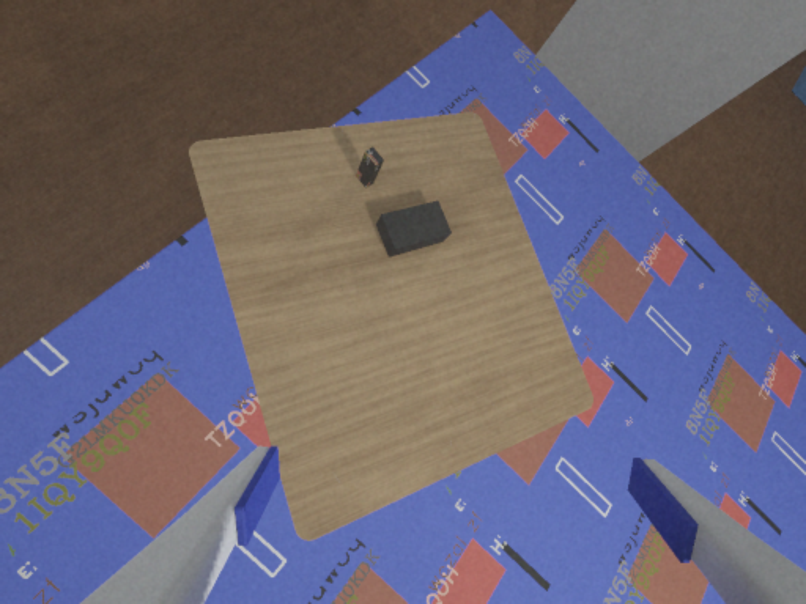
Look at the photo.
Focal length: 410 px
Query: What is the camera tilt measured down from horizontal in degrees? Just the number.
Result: 67
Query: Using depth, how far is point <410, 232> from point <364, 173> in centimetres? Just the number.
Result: 8.7
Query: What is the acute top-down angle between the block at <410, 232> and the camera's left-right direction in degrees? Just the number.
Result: 22
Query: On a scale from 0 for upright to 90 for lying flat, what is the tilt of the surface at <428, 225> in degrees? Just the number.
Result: 90
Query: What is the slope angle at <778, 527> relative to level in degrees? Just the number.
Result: 0
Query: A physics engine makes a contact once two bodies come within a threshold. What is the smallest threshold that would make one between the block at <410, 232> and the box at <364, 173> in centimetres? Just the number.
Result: 4.6
